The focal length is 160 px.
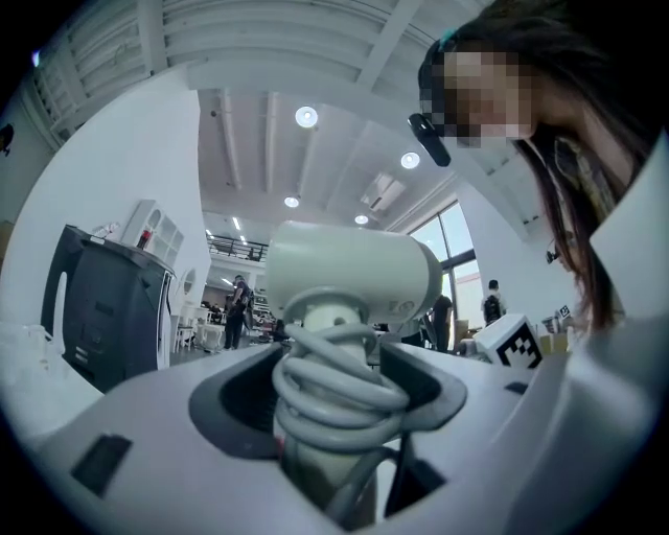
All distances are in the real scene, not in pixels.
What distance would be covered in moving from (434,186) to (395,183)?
1199 millimetres

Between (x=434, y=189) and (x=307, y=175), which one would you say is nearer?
(x=434, y=189)

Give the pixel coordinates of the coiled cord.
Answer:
[340, 381]

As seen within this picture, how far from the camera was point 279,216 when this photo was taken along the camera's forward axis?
651.9 centimetres

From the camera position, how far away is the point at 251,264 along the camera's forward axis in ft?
17.789

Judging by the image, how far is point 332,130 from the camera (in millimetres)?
3623

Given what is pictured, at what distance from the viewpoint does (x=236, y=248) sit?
5.693 metres

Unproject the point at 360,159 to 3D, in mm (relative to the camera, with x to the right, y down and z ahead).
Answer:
(856, -3364, 4340)

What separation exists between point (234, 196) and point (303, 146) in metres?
3.603

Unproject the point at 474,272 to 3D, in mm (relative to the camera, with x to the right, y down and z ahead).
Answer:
(3461, 143, 3096)

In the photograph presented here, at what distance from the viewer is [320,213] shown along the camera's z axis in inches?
279.09

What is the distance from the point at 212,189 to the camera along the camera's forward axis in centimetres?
523.5

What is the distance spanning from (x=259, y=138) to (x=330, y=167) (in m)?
2.592

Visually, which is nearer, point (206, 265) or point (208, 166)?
point (206, 265)

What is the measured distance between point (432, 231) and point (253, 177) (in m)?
6.940

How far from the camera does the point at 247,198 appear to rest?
5922 millimetres

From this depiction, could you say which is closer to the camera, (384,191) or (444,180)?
(444,180)

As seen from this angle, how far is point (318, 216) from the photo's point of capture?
7.047m
